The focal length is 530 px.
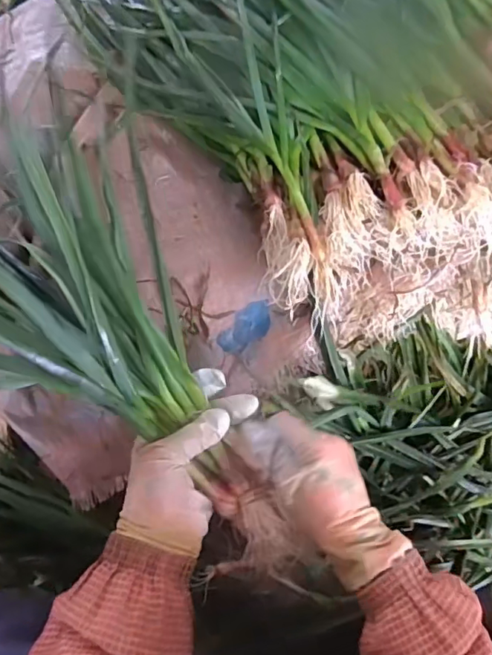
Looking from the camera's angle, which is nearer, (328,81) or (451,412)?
(328,81)

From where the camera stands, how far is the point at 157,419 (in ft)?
1.382

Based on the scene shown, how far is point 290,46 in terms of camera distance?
1.774ft

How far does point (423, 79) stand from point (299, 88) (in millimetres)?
130

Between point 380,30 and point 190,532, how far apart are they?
0.529m

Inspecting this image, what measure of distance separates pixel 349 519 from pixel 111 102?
0.495 meters

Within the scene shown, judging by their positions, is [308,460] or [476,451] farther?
[476,451]

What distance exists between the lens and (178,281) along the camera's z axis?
517 mm

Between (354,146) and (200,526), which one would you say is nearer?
(200,526)

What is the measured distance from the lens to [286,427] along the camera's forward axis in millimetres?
407

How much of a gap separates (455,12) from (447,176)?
18.0 cm

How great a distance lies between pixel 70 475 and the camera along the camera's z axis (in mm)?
487

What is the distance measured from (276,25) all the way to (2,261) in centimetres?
36.1

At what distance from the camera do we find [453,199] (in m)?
0.488

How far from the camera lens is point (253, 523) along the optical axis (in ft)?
1.358

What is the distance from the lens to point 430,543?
61.1cm

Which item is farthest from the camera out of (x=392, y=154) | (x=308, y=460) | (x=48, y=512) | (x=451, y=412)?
(x=451, y=412)

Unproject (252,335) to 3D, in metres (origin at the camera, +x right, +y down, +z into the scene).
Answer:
(0.006, 0.008, 0.533)

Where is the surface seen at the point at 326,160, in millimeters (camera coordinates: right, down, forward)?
(77, -159, 501)

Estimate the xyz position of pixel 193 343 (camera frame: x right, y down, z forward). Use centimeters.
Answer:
(-5.2, 1.6, 52.1)

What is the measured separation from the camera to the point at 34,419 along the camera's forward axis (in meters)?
0.482

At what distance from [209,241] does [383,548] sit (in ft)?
1.073

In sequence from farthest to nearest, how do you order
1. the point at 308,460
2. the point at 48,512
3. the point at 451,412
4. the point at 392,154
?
the point at 451,412, the point at 48,512, the point at 392,154, the point at 308,460
